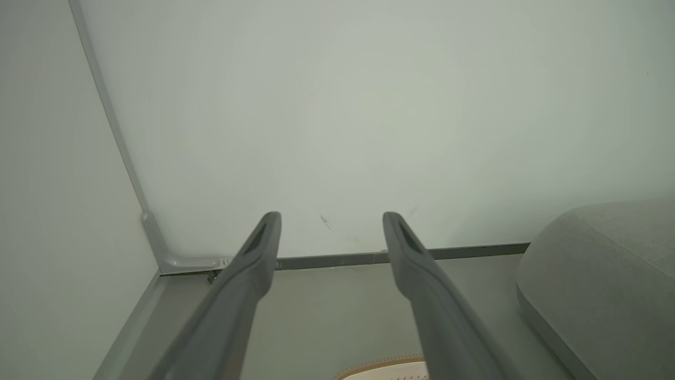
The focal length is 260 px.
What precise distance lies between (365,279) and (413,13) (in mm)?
733

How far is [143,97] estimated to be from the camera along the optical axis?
0.593m

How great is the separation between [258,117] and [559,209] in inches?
39.72

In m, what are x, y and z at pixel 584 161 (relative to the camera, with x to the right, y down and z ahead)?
(0.772, -0.126, 0.761)

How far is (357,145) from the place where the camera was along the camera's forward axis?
689 millimetres

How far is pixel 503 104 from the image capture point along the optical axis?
0.662 metres

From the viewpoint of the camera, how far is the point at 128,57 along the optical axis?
0.553 m

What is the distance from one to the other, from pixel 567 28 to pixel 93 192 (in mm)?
1157

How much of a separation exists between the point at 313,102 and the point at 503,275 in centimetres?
82.7

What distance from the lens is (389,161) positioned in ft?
2.356

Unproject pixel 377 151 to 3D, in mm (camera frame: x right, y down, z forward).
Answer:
(112, -137, 702)

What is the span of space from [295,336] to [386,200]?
1.490ft

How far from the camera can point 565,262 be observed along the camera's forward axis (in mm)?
513

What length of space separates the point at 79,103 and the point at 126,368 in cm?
59.8

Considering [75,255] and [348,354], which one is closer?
[75,255]

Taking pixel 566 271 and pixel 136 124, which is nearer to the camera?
pixel 566 271

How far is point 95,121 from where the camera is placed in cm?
54.9

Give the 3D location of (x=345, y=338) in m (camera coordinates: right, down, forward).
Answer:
(0.021, 0.352, 0.649)

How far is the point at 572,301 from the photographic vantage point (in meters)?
0.489

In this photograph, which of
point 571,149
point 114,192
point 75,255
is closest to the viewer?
point 75,255

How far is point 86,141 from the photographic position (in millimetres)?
523

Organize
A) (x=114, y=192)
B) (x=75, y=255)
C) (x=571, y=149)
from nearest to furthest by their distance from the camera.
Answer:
(x=75, y=255)
(x=114, y=192)
(x=571, y=149)

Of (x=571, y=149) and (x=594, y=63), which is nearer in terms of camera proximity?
(x=594, y=63)
